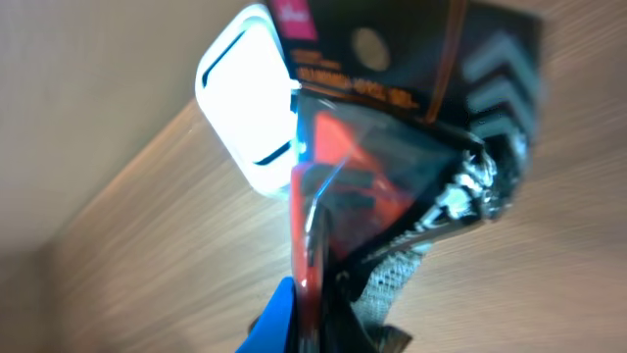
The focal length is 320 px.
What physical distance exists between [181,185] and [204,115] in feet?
0.323

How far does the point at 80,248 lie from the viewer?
607 millimetres

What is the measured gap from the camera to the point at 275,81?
212mm

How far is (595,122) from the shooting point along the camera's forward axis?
7.05 inches

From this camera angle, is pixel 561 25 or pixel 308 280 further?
pixel 561 25

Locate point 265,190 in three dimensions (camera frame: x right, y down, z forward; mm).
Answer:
(-34, 12, 244)

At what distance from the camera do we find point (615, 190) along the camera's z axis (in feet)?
0.572

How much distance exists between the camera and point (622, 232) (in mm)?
173

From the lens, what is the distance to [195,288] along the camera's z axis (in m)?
0.394

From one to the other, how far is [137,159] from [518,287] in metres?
0.493

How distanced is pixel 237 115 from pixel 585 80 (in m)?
0.218

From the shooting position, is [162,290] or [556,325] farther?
[162,290]

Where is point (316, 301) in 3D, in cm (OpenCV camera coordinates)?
(0.2, 3.1, 7.9)

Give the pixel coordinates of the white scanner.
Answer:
(245, 108)

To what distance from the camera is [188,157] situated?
40.3 centimetres

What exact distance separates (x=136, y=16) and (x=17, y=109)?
17.4 cm

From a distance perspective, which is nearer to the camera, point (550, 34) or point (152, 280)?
point (550, 34)

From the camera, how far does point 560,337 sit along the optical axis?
0.188 meters
